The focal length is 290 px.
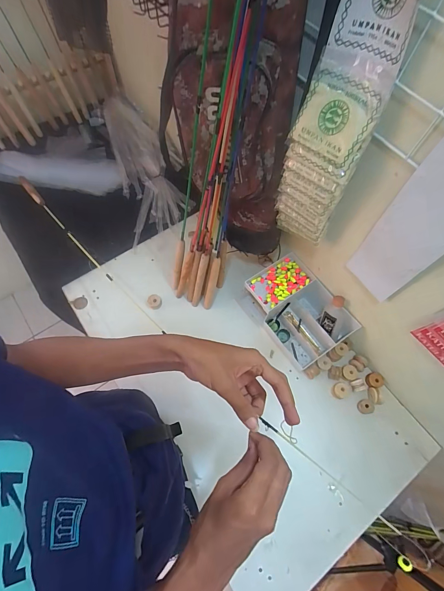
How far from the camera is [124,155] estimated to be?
2.883 ft

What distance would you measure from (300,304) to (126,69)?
1318 millimetres

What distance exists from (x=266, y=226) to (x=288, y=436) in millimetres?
441

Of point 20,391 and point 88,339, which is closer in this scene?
point 20,391

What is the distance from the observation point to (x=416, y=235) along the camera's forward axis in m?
0.38

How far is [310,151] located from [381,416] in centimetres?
57.3

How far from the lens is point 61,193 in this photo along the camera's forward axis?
855 millimetres

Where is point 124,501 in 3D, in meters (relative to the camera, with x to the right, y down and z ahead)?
(-0.114, 0.241, 0.338)

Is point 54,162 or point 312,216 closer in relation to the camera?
point 312,216

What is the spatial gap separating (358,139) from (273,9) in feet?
0.55

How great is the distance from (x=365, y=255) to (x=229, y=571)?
46.7 cm

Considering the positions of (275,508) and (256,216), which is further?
(256,216)

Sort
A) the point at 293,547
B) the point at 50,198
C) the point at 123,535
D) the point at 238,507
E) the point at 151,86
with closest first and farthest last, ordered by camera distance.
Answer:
the point at 238,507 → the point at 123,535 → the point at 293,547 → the point at 50,198 → the point at 151,86

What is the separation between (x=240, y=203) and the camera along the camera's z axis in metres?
0.55

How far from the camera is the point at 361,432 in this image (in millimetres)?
624

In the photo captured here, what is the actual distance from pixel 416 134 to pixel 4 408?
0.51 metres

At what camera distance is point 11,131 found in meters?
0.89

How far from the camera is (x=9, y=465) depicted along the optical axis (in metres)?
0.22

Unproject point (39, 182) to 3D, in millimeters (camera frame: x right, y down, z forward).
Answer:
(-535, -334, 853)

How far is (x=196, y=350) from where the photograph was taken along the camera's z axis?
33.8 centimetres

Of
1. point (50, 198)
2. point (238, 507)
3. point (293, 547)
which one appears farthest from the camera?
point (50, 198)

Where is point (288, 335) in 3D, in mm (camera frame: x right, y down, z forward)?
(161, 98, 700)

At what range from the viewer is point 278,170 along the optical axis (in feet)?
1.55
